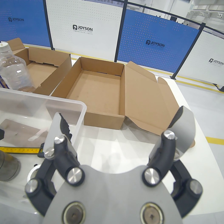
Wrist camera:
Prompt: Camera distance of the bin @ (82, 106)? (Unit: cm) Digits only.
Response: 24.3

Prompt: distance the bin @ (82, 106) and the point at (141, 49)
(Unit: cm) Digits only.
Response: 236.9

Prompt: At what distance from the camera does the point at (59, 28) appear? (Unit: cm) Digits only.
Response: 196.7

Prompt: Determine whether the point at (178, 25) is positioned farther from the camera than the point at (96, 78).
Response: Yep

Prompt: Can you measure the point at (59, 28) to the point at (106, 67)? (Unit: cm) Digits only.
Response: 236.2

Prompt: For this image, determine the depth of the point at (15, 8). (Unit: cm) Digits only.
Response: 172.5

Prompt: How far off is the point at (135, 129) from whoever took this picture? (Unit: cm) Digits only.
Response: 33.0

